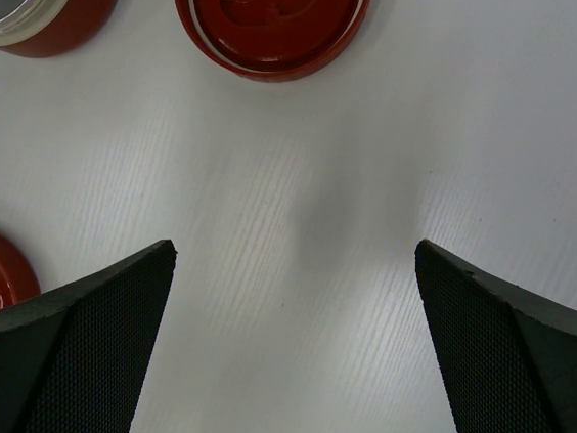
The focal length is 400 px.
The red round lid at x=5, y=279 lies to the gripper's left.
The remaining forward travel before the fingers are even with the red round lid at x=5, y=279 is 1.9 in.
